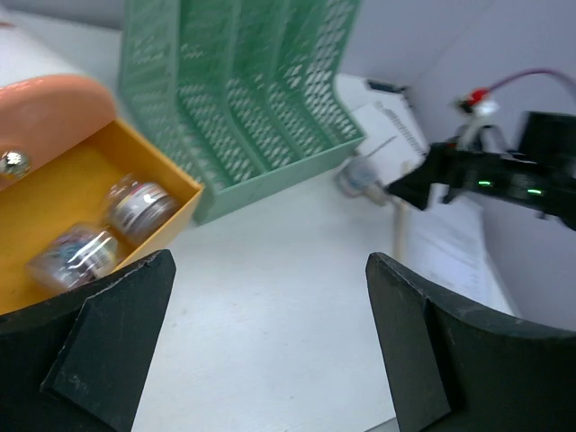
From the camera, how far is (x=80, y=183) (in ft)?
1.18

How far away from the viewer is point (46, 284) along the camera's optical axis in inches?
10.80

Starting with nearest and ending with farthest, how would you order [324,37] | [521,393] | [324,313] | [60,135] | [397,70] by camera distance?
[521,393] < [60,135] < [324,313] < [324,37] < [397,70]

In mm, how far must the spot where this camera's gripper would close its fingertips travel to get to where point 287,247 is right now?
406

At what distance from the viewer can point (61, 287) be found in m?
0.27

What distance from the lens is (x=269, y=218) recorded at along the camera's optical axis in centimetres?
56.7

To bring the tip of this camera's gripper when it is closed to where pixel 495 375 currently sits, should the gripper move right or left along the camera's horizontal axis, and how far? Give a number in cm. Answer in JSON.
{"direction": "right", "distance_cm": 4.1}

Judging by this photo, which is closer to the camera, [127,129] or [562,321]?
[127,129]

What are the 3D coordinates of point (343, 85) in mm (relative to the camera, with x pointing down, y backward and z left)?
(-316, -829, -146)

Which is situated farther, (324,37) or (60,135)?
(324,37)

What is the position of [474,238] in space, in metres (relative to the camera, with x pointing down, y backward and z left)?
(0.041, -0.771, -0.425)

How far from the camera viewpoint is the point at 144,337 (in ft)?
0.40

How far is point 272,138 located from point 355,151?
178mm

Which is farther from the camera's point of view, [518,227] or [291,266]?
[518,227]

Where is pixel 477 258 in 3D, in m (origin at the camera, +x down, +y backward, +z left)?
(0.083, -0.743, -0.416)

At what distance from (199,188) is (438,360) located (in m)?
0.28

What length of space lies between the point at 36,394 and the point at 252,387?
0.41 metres

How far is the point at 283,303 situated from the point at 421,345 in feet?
1.40

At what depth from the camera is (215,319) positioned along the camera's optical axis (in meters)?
0.46

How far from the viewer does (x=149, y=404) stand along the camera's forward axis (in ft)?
1.26

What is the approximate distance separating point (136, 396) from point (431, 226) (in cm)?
69.9

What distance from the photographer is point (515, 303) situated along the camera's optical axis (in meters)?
0.77

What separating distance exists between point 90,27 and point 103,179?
372mm

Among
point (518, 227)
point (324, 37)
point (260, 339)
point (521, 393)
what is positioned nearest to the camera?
point (521, 393)

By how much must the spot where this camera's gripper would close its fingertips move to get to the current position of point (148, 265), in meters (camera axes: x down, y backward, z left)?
(0.000, 0.023, 0.042)

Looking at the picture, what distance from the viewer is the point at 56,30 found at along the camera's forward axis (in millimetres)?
551

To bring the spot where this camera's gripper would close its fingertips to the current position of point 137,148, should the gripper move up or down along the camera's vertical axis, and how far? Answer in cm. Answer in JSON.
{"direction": "up", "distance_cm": 8.5}
